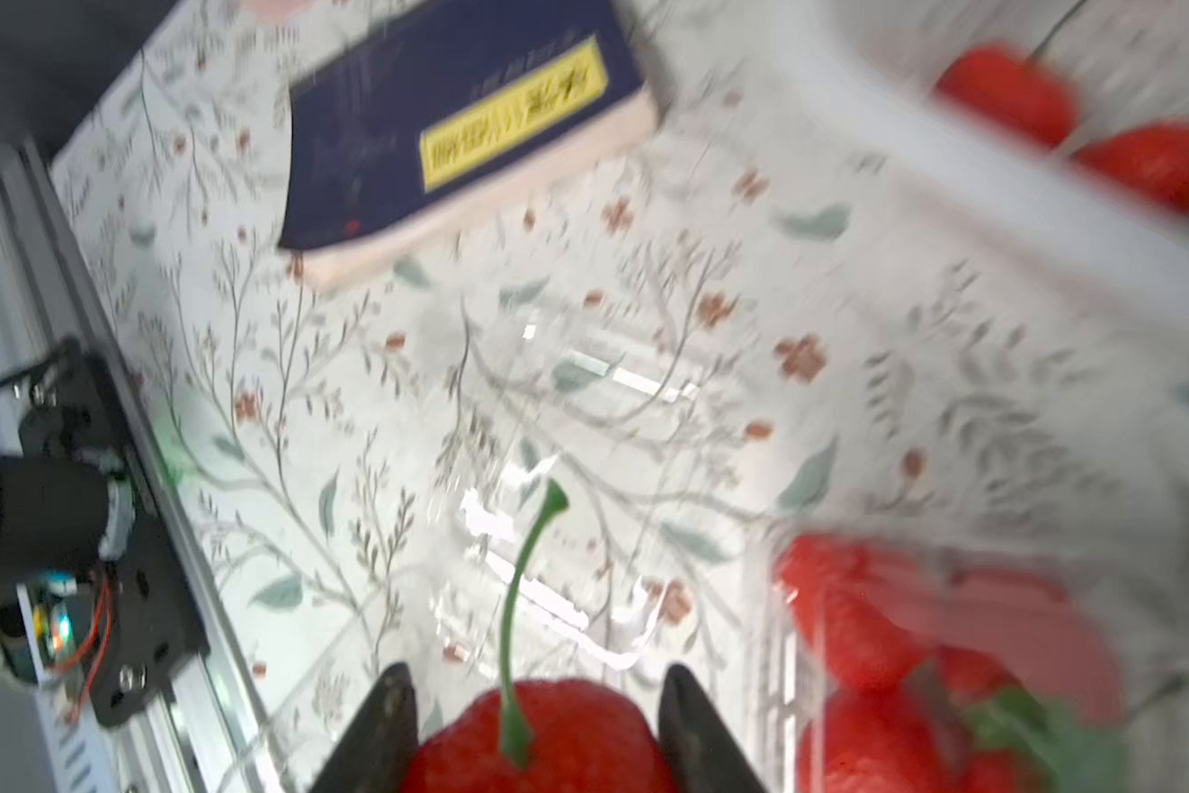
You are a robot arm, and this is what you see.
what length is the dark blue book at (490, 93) 18.0 centimeters.
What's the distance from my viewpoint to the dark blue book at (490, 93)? 28.3 centimeters.
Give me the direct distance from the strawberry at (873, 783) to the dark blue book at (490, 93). 27.5 centimeters.
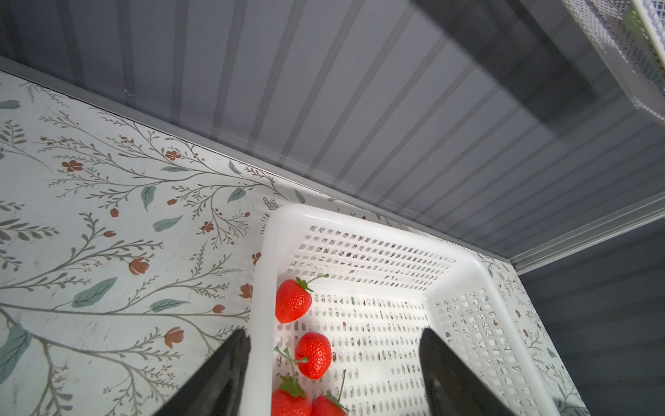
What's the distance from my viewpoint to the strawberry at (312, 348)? 23.3 centimeters.
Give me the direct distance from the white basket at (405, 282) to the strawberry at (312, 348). 18.1 centimeters.
